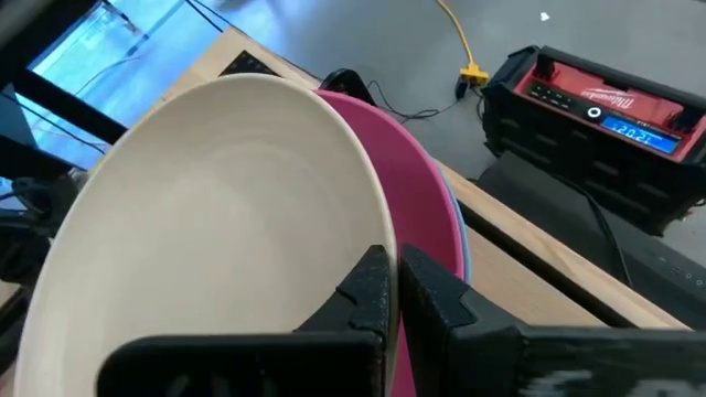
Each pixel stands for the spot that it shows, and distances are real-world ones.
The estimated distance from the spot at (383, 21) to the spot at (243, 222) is 169 centimetres.
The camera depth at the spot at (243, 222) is 18 centimetres.
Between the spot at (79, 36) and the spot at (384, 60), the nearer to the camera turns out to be the spot at (384, 60).
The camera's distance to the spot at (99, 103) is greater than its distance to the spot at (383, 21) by 54 centimetres.
